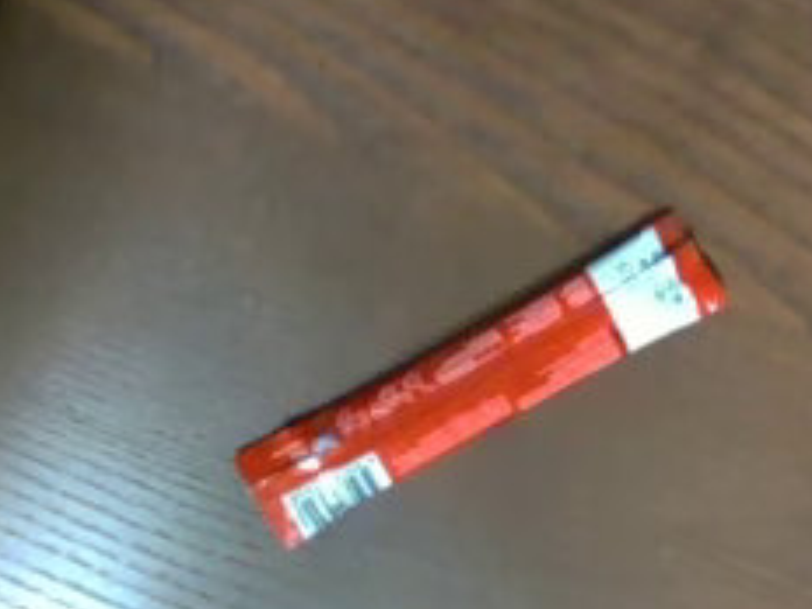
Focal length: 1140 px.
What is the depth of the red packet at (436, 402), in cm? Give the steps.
Real size ≈ 15.8 cm
Endpoints: (257, 503), (700, 256)
Apparent size = sqrt((700 - 257)^2 + (503 - 256)^2) = 507 px
Depth = focal length * real size / apparent size = 1140 * 15.8 / 507 = 35.5 cm
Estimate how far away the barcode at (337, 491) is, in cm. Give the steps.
Real size ≈ 3.3 cm
Endpoints: (292, 519), (382, 465)
Apparent size = sqrt((382 - 292)^2 + (519 - 465)^2) = 105 px
Depth = focal length * real size / apparent size = 1140 * 3.3 / 105 = 35.8 cm
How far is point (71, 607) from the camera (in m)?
0.360
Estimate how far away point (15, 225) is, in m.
0.337
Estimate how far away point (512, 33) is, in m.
0.343
